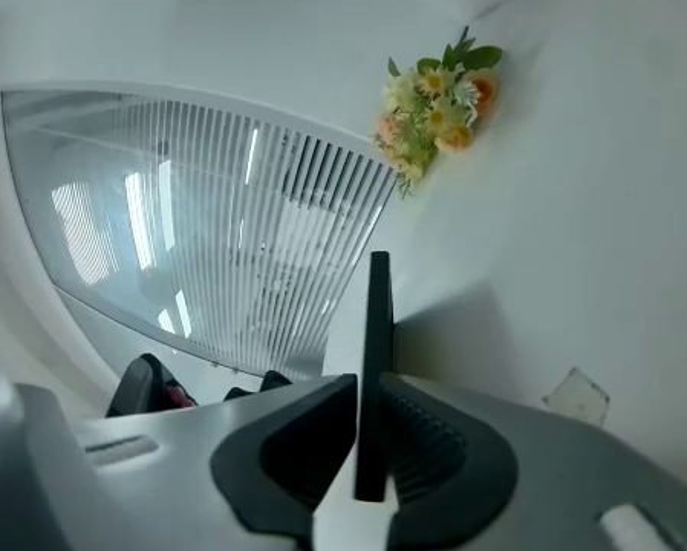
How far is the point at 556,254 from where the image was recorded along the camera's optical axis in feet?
0.274

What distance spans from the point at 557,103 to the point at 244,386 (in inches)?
62.76

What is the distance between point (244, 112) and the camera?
1.321 ft

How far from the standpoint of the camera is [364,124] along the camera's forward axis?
1.308 feet

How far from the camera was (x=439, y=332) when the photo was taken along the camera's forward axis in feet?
0.548

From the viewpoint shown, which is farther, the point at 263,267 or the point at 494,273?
the point at 263,267

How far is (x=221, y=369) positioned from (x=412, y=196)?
1.321 metres

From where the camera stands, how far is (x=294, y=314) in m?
0.796

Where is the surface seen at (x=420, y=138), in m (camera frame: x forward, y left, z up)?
(0.255, -0.095, 0.174)

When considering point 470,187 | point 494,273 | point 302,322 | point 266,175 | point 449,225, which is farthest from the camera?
point 302,322

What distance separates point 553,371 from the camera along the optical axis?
0.238ft

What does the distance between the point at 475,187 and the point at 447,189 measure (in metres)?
0.049

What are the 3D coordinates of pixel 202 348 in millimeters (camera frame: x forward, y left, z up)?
(1051, 696, -363)

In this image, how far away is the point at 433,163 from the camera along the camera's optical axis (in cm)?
26.1

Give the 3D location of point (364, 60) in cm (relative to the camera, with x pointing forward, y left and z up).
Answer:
(32.1, -3.0, 39.1)

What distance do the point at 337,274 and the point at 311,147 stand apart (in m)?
0.344

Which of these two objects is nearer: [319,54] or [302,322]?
[319,54]

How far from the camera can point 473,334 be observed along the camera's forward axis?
0.130 meters

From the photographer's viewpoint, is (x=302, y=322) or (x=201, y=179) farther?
(x=302, y=322)

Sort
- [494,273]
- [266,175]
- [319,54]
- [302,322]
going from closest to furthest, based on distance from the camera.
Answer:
[494,273]
[319,54]
[266,175]
[302,322]

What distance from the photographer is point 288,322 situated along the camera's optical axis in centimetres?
82.6

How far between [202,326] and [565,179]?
3.730 feet
